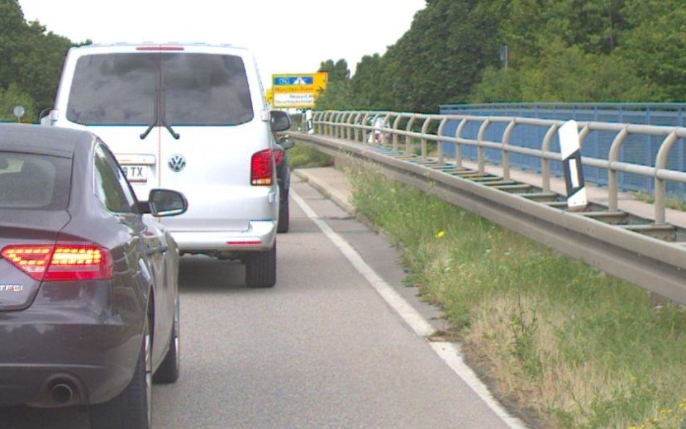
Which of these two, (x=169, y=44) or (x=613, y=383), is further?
(x=169, y=44)

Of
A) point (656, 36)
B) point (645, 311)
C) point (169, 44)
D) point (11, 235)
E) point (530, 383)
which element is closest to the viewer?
point (11, 235)

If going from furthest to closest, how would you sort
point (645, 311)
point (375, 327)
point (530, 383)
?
point (375, 327)
point (645, 311)
point (530, 383)

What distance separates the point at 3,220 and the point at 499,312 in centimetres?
721

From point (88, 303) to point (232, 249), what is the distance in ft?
34.9

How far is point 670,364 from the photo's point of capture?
13051 millimetres

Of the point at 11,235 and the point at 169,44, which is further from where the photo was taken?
the point at 169,44

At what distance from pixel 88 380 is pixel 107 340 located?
0.18 meters

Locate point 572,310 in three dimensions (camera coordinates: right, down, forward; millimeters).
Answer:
(1355, 561, 16827)

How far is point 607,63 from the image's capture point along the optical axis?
6437 cm

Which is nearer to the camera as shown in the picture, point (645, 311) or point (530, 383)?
point (530, 383)

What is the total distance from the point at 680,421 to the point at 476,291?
291 inches

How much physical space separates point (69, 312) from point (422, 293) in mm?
10724

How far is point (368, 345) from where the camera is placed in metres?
17.4

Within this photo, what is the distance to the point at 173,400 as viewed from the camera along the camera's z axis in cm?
1409

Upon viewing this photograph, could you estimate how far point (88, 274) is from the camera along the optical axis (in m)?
11.4

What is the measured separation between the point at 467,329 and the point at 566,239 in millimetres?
2011

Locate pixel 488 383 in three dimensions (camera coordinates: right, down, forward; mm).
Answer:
(775, 892, 15156)

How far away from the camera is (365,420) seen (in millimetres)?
13415

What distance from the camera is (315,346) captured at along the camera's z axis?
17.2 meters

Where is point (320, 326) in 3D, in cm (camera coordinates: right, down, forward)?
(-15, 74, 1881)

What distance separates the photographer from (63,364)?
11.3 meters

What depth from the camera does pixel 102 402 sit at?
11.5 metres
